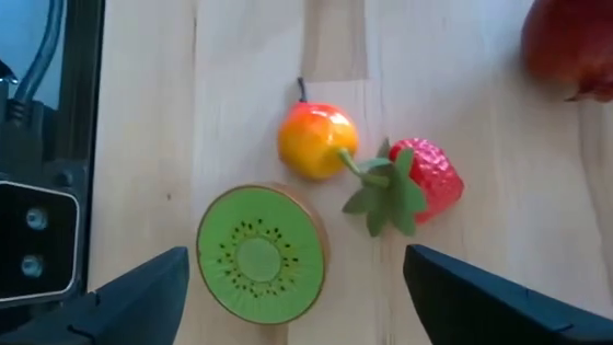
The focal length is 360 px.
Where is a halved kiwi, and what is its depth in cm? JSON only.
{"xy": [262, 268], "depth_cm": 12.5}
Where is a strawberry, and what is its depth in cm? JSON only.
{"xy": [427, 174], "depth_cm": 12.5}
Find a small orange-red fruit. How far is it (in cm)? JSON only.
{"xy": [316, 138], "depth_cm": 13.5}
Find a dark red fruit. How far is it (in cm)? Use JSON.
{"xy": [569, 49], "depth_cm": 12.4}
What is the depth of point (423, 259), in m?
0.096
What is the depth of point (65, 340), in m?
0.055
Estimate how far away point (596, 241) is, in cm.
13.8
